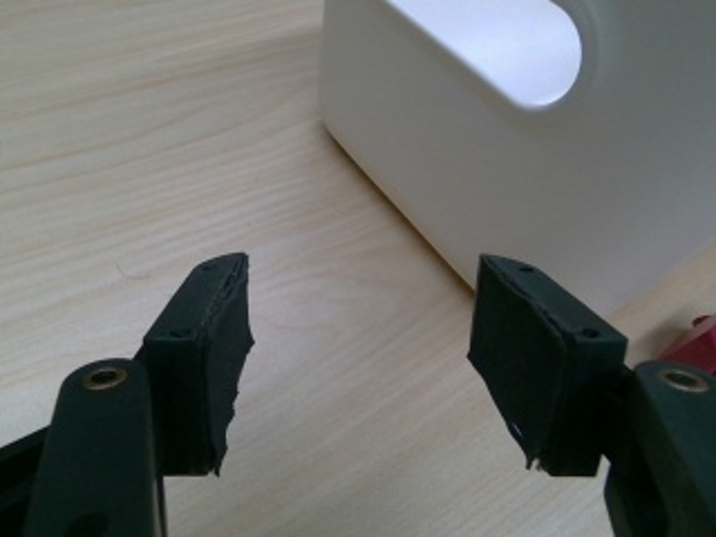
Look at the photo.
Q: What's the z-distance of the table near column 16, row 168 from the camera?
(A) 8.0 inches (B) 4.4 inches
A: A
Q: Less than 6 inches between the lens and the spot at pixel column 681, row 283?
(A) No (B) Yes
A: A
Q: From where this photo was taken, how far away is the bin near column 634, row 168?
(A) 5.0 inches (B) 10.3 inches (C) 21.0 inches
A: A
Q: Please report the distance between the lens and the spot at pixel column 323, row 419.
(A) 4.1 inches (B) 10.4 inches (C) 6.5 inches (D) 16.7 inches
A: C
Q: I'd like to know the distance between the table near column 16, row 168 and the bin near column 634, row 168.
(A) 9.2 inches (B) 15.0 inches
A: A
